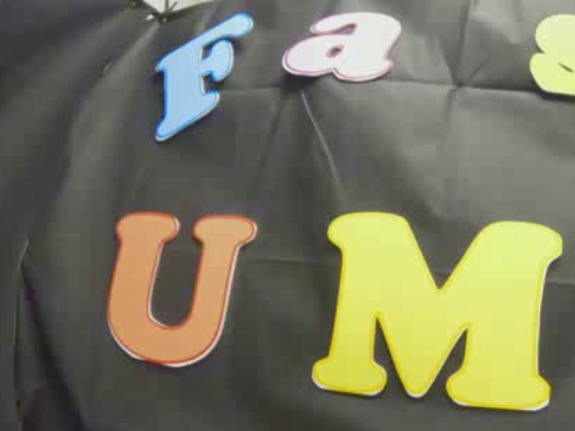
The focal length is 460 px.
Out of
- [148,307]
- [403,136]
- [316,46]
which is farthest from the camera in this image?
[316,46]

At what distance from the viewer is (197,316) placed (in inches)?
29.37

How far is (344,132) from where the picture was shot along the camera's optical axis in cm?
76.3

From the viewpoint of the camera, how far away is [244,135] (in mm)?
850

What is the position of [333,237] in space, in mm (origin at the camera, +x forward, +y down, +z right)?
(698, 39, 72)

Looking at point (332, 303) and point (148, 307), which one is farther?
point (148, 307)

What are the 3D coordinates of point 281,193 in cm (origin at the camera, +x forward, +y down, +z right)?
(76.9, -4.1, -1.1)

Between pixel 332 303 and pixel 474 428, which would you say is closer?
pixel 474 428

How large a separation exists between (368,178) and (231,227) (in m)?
0.250

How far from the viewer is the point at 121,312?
792 mm

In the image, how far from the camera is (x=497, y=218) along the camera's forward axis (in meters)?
0.607

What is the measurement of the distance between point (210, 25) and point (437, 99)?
0.611 m

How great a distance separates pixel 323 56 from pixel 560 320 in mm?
717

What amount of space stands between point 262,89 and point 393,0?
1.174ft

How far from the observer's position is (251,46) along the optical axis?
0.945 meters

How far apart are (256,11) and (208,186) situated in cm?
51.6

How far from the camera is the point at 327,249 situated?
27.36 inches

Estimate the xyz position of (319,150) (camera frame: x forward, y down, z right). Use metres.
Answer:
(0.769, -0.125, 0.049)

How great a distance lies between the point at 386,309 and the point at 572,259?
0.945 feet

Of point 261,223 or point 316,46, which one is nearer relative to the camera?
point 261,223

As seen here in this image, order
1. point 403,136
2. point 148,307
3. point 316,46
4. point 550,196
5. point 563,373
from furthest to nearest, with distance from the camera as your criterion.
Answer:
1. point 316,46
2. point 148,307
3. point 403,136
4. point 550,196
5. point 563,373

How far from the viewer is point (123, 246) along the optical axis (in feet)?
2.713

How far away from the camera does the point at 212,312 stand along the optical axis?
2.419ft
